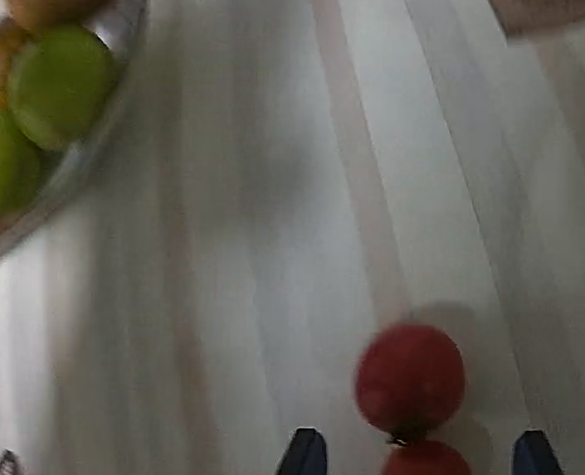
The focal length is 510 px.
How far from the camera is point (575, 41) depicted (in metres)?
0.154

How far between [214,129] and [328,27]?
0.063 meters

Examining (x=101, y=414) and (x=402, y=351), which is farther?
(x=101, y=414)

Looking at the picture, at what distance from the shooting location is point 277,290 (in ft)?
0.578

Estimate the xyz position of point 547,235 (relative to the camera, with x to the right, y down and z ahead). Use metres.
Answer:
(0.075, -0.002, 0.140)

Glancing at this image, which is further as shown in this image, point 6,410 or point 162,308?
point 6,410

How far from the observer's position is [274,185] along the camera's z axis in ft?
0.622

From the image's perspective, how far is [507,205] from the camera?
0.148m

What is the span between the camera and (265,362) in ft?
0.559

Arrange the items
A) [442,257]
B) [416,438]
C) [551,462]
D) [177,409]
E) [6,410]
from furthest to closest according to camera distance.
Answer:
[6,410], [177,409], [442,257], [416,438], [551,462]

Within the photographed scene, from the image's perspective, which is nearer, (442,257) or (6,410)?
(442,257)

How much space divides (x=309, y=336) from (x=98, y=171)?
5.72 inches

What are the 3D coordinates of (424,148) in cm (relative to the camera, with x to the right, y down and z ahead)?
(4.3, -3.0, 16.7)

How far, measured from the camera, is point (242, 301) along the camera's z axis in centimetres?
18.1

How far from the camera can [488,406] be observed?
13.3cm

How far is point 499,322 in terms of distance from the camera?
139mm

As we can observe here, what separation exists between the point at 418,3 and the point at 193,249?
131 millimetres

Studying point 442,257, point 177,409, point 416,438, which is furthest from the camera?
point 177,409

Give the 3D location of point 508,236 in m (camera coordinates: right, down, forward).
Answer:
(0.065, -0.001, 0.146)

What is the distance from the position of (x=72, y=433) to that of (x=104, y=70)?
0.518ft

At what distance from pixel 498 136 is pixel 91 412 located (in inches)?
7.68

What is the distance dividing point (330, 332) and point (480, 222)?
59 millimetres

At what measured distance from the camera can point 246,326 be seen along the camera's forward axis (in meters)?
0.178
